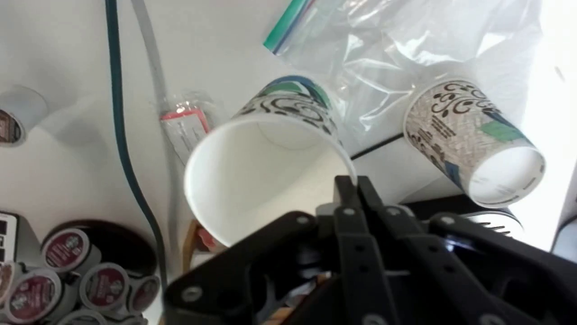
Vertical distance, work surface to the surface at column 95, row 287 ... 84mm.
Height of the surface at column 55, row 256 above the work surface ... 57mm.
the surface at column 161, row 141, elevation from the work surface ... 0mm.
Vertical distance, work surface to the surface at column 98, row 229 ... 17mm.
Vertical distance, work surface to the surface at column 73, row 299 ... 100mm.
